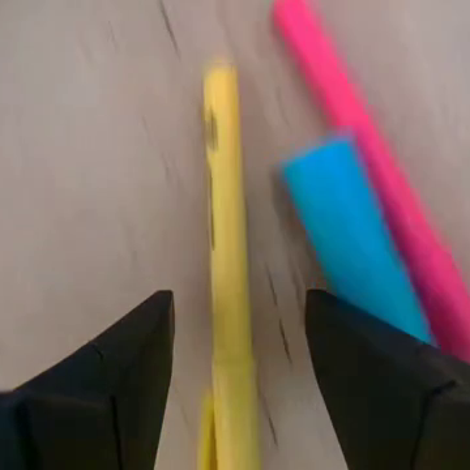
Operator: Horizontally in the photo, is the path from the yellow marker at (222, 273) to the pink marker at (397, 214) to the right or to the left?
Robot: right
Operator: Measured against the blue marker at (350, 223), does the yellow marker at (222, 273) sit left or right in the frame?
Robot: left
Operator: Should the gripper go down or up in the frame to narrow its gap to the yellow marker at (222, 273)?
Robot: up
